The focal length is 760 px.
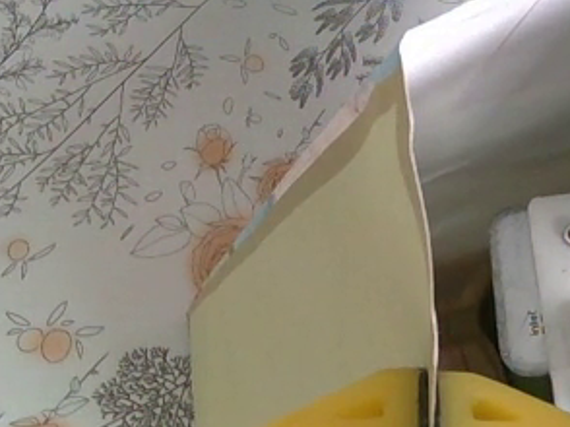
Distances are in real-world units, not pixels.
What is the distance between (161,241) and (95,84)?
0.079 meters

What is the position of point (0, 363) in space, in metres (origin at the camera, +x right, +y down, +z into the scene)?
(-0.109, 0.058, 0.325)

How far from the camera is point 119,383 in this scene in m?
0.329

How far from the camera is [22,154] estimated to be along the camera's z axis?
34.6 cm

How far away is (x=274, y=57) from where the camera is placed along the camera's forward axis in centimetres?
37.5

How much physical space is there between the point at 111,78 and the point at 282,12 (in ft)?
0.292

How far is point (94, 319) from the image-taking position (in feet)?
1.094

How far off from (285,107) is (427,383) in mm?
292

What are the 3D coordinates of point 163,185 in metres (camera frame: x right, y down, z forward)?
(-0.053, -0.013, 0.351)

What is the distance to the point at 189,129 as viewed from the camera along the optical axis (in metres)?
0.359

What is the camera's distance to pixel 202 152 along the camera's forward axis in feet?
1.173

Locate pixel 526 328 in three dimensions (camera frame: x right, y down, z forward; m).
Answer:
(0.058, 0.028, 0.179)

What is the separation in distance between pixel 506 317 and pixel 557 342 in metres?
0.014

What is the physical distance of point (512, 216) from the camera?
0.187m

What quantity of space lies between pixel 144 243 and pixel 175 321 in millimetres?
36

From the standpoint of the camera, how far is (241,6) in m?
0.378

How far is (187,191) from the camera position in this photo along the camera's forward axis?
1.155ft

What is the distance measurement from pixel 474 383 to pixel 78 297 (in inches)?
10.64
